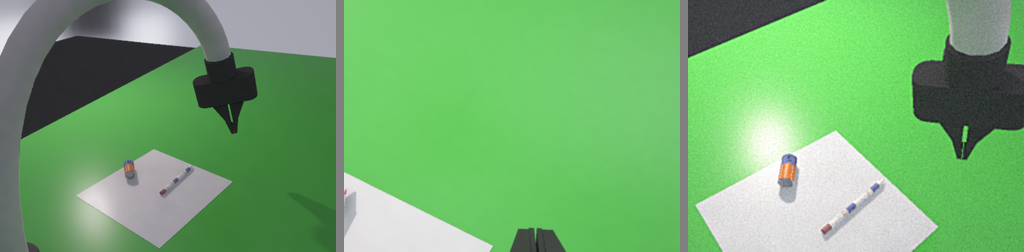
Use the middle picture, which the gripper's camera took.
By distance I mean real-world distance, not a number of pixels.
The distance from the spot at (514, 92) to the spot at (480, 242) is 12 centimetres.
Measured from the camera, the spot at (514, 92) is 21 centimetres away.
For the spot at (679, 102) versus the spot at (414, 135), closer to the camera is the spot at (414, 135).
